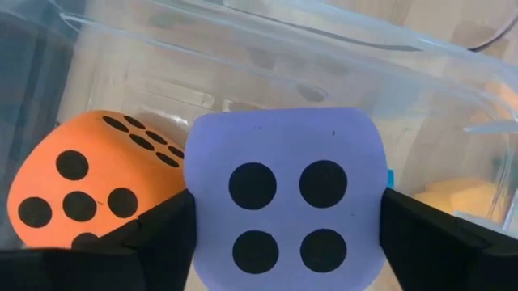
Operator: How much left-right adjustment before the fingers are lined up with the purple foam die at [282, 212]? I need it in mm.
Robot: left 2 mm
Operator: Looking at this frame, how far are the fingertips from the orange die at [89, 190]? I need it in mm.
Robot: 105 mm
